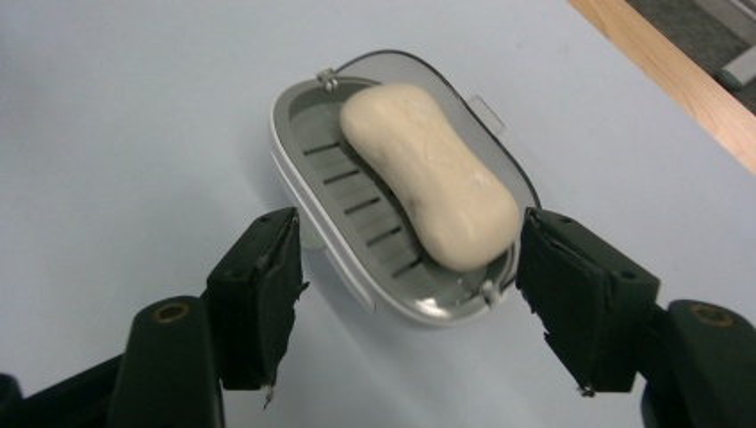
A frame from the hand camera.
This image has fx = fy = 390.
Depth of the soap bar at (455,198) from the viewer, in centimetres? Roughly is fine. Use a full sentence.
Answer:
The distance from the camera to the soap bar at (455,198) is 16 centimetres.
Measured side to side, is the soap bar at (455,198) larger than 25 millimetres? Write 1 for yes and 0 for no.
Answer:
1
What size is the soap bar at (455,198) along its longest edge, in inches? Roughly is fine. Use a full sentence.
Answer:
End to end, the soap bar at (455,198) spans about 4 inches.
